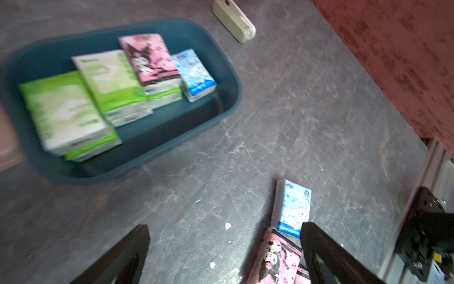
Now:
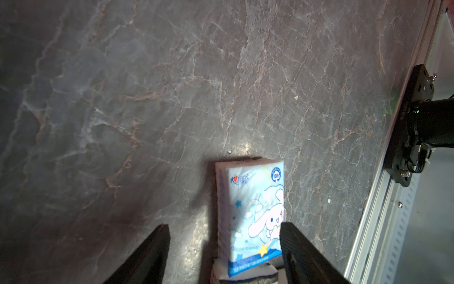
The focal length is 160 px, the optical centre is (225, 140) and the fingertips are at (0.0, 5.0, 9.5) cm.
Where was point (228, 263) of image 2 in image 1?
[278, 222]
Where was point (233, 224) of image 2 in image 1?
[284, 203]
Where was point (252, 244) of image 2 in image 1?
[291, 219]
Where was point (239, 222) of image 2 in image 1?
[286, 204]
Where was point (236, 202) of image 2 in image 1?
[286, 194]
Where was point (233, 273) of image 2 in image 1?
[279, 228]
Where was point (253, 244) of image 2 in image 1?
[291, 219]
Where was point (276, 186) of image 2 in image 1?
[306, 199]
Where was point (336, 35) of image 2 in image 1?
[348, 147]
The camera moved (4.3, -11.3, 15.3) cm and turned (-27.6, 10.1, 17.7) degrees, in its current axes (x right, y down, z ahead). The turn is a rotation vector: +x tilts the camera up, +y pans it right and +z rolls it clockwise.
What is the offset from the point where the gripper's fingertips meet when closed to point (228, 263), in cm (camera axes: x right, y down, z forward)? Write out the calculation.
In image 1: (278, 222)
Lens distortion: small
Without the rotation = (278, 222) rotated by (27.6, -10.1, -17.7) degrees = (253, 125)
Parallax in y = 125 - 263 = -138 px
Pixels from centre = 125 - 140 = -15 px
Depth = (focal length * move down - pixels from centre * move ahead) / parallax = (160 * (-11.3) - (-15) * 15.3) / (-138) = (-1808 - (-229.5)) / (-138) = -1578.5 / (-138) = 11.4 cm
Right of the camera ~ 0.2 cm
Down from the camera ~ 8.2 cm
From the fingertips = (right, down, depth) - fingertips = (0.2, 8.2, 11.4) - (0.0, 5.0, 9.5) = (0.2, 3.2, 1.9) cm
Between the fingers? no
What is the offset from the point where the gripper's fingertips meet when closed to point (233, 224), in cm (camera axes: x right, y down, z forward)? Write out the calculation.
In image 1: (284, 203)
Lens distortion: small
Without the rotation = (284, 203) rotated by (27.6, -10.1, -17.7) degrees = (255, 108)
Parallax in y = 108 - 224 = -116 px
Pixels from centre = 108 - 140 = -32 px
Depth = (focal length * move down - pixels from centre * move ahead) / parallax = (160 * (-11.3) - (-32) * 15.3) / (-116) = (-1808 - (-489.6)) / (-116) = -1318.4 / (-116) = 11.4 cm
Right of the camera ~ 0.6 cm
Down from the camera ~ 5.6 cm
From the fingertips = (right, down, depth) - fingertips = (0.6, 5.6, 11.4) - (0.0, 5.0, 9.5) = (0.6, 0.6, 1.9) cm
Between the fingers? maybe
